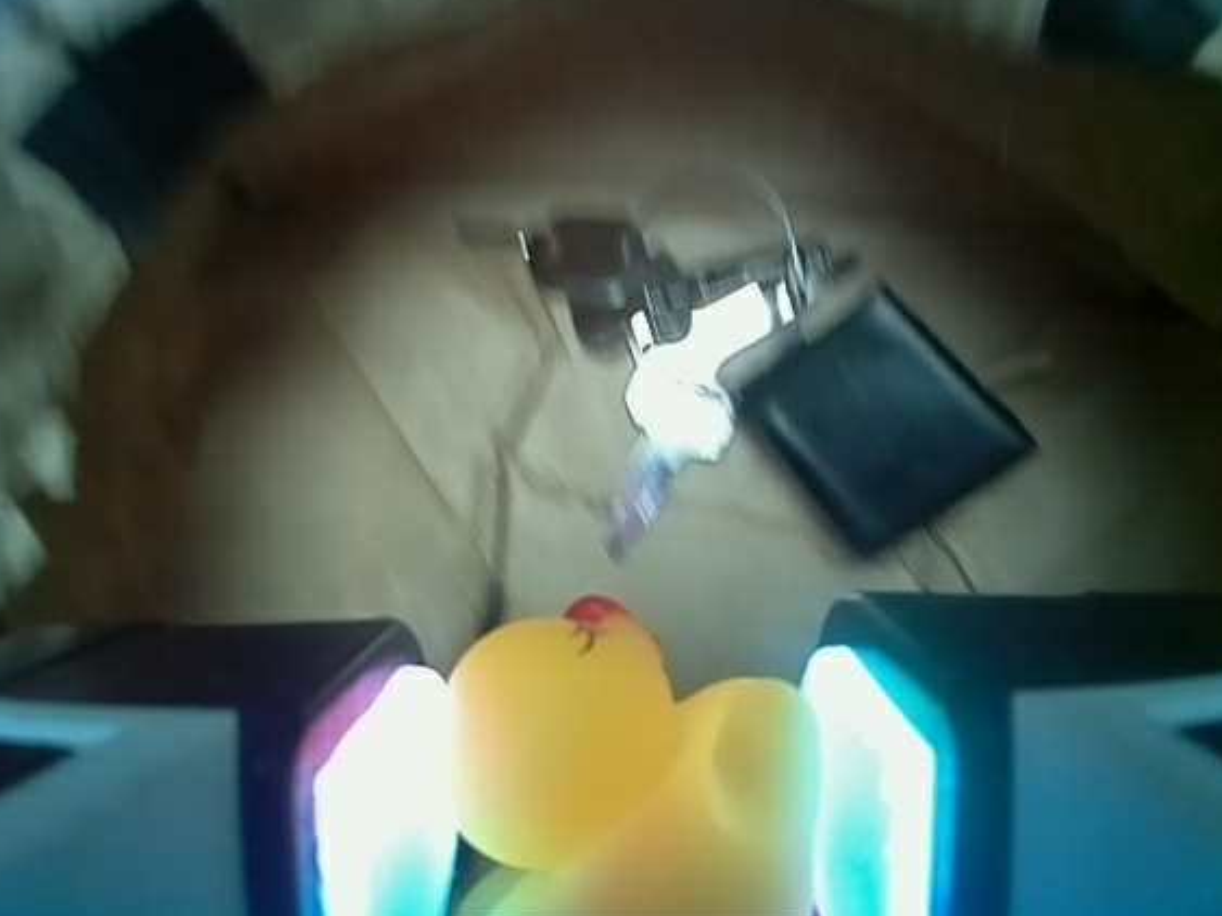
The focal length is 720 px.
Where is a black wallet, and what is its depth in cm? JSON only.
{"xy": [882, 424], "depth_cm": 15.3}
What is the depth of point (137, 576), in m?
0.190
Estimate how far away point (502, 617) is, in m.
0.185
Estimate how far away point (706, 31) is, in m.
0.168
